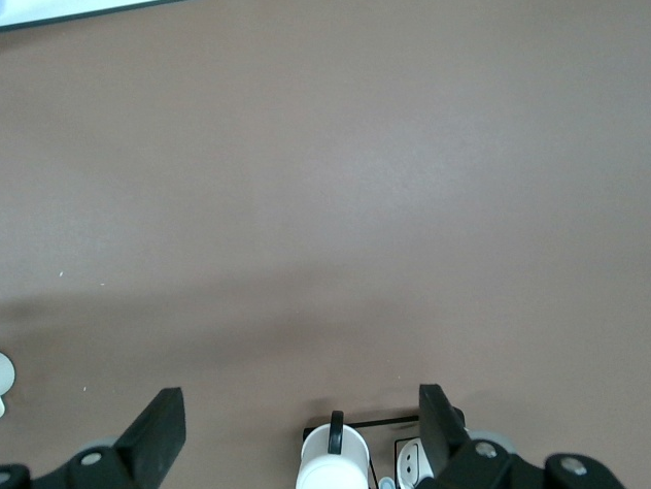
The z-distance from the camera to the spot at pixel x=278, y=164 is 23.1 inches.
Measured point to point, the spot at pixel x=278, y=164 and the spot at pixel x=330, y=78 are 5.6 inches apart.
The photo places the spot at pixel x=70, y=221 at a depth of 24.1 inches.
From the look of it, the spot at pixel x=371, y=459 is 24.6 inches from the camera.
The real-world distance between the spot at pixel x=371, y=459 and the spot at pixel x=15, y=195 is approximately 27.1 inches.
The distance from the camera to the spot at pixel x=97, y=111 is 23.3 inches.
